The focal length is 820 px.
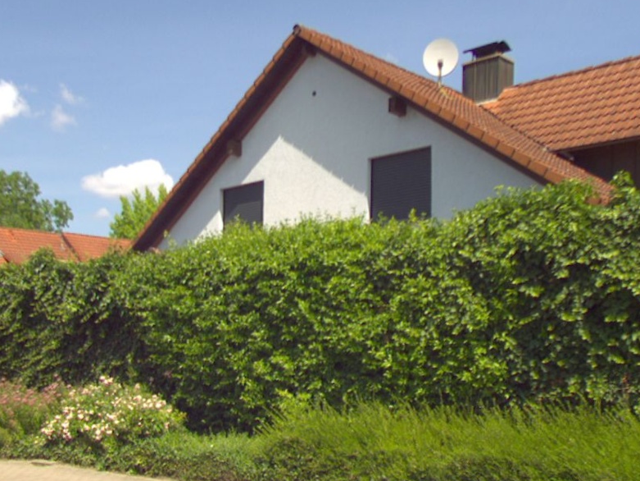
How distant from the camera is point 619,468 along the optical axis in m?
6.83

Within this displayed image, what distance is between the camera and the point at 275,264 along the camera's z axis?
9929 mm

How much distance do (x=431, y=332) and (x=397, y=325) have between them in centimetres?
44

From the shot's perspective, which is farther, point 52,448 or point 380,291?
point 52,448

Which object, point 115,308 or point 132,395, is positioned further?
point 115,308

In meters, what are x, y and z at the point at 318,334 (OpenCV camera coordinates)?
(-0.03, 1.08, 9.70)

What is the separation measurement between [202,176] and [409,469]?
12.5 metres

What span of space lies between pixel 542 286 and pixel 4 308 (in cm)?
965

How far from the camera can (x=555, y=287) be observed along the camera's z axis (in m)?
8.44

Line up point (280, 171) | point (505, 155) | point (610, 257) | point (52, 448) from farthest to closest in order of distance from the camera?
point (280, 171) → point (505, 155) → point (52, 448) → point (610, 257)

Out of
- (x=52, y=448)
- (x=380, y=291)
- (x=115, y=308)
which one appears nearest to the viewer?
(x=380, y=291)

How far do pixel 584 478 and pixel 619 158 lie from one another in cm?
1062

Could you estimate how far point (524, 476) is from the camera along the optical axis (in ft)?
23.1

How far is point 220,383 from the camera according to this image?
10.4 metres

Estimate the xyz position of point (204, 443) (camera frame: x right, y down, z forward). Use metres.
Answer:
(-1.47, 2.50, 10.15)

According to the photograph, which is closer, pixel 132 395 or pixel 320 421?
pixel 320 421

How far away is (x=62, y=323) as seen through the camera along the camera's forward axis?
13.0 metres

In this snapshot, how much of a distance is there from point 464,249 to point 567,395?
1.79 metres

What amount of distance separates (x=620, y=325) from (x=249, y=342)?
419cm

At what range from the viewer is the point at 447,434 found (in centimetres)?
843

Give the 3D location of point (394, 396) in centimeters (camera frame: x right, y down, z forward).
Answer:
(83, 171, 928)

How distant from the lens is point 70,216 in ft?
254

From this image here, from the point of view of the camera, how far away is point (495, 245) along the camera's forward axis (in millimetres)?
8864
